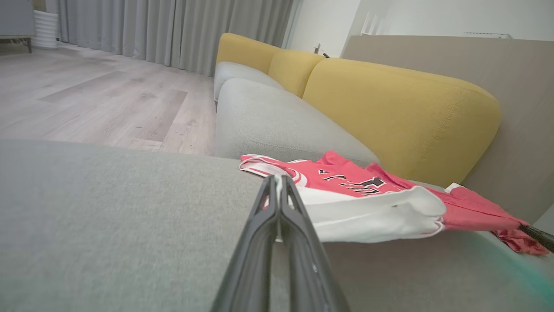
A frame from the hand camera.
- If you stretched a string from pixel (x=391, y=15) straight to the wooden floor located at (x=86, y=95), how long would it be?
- 2.31 metres.
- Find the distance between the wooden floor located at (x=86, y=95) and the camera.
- 1.34 metres.
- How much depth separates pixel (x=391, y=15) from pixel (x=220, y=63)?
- 0.76 metres.
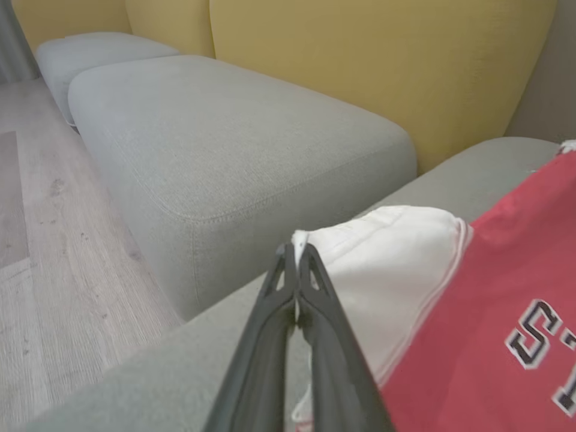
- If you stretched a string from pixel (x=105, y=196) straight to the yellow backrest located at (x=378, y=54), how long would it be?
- 0.97 metres.
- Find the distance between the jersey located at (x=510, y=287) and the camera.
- 0.23 metres.
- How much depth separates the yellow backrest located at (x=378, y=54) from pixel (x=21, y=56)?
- 1.67 metres.
